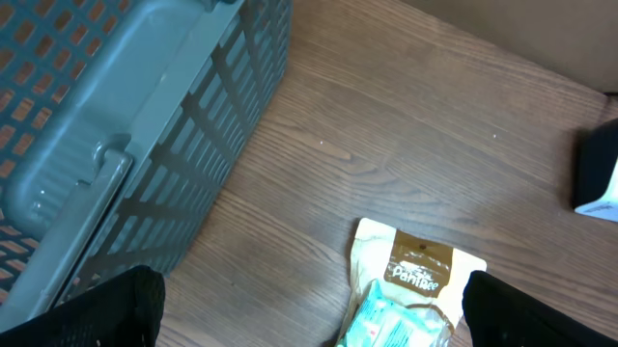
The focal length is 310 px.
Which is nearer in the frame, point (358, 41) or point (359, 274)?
point (359, 274)

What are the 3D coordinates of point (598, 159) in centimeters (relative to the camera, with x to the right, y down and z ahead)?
(35.7, -1.8, 38.4)

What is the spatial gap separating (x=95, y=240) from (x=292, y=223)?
24.9 cm

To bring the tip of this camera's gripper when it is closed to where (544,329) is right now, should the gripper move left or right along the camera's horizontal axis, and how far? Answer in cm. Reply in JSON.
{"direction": "right", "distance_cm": 4.9}

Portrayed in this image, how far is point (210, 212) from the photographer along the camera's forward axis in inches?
15.98

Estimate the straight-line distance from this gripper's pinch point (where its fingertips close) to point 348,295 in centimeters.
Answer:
31.7

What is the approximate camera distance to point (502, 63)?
1.488 feet

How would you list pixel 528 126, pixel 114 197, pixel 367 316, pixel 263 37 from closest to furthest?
pixel 114 197
pixel 263 37
pixel 367 316
pixel 528 126

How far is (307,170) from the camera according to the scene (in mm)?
419

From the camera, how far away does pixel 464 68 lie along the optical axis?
0.452m

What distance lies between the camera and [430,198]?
1.352ft

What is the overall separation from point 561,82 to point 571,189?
0.157m

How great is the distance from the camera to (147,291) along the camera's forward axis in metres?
0.090

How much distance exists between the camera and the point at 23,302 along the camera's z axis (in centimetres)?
15.3

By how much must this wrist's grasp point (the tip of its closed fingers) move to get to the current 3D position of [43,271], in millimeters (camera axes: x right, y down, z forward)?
(-133, 15, 61)

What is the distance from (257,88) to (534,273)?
407 millimetres

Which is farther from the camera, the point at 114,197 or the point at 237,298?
the point at 237,298

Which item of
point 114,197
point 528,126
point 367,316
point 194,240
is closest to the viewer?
point 114,197

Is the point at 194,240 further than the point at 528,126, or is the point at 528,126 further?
the point at 528,126

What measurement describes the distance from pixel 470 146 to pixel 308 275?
0.279 meters

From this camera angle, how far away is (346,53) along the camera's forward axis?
1.494ft

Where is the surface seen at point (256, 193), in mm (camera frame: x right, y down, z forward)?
(-71, 25, 412)

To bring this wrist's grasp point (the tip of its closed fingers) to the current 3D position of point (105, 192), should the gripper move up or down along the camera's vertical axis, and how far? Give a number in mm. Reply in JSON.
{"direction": "up", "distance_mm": 24}

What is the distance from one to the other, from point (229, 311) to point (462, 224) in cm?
31.5

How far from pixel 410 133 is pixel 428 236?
0.140 metres

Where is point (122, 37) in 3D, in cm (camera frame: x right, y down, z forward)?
(-26.2, -19.2, 43.3)

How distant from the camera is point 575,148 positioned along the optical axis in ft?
1.401
